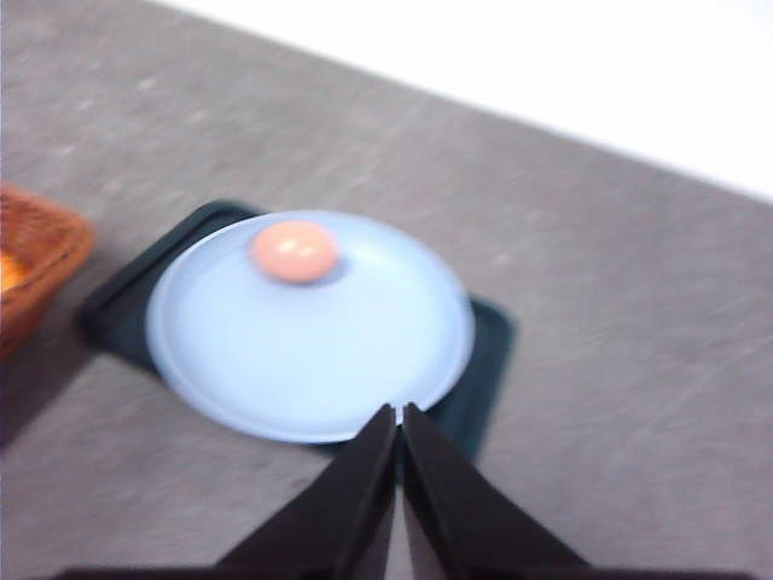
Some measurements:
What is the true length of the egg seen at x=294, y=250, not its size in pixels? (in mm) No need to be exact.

About 59 mm.

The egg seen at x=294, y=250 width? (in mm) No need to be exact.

About 42 mm.

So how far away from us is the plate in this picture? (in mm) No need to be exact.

The camera is 343 mm from the plate.

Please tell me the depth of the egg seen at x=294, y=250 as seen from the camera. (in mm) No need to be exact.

I'd estimate 368 mm.

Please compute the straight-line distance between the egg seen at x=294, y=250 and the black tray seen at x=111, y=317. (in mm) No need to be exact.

Roughly 122 mm.

